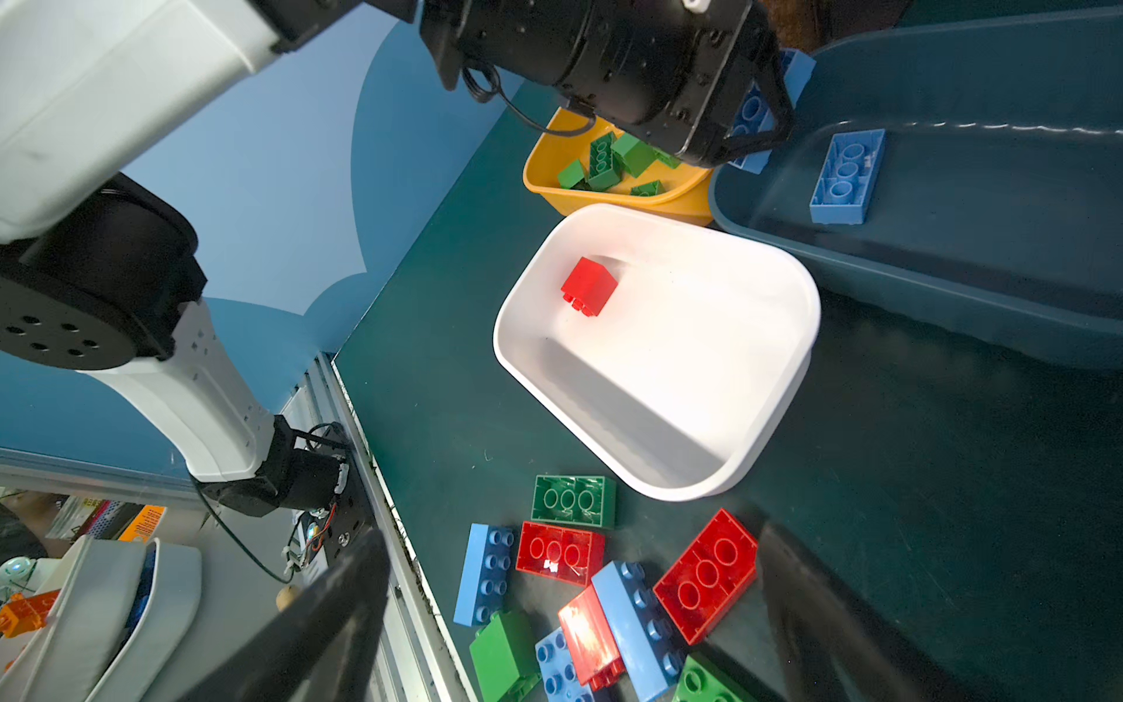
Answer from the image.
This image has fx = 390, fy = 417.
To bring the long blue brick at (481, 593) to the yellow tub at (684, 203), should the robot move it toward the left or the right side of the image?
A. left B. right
B
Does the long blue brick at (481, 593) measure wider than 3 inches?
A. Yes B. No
B
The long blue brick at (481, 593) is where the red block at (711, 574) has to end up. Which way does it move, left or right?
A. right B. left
B
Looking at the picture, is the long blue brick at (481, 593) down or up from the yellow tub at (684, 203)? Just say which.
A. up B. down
B
